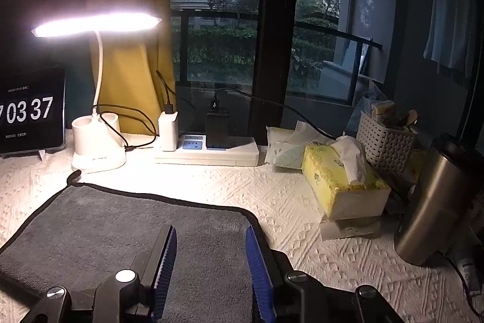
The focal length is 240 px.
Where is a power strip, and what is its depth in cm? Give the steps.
Pixel: (241, 153)
Edge pixels: (155, 147), (259, 152)
Size in the image = √((259 - 155)² + (152 - 147)²) = 104 px
Actual size ≈ 18.5 cm
Distance from the camera = focal length × actual size / size in the image = 240 × 18.5 / 104 = 42.7 cm
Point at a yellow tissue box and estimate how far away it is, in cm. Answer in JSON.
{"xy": [342, 200], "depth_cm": 25.8}
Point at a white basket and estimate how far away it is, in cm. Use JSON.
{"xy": [388, 147], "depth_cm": 33.5}
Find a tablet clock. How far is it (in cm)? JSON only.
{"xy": [20, 109], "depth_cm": 38.7}
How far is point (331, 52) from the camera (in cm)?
212.5
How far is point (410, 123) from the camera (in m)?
0.334
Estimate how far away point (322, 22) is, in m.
1.963
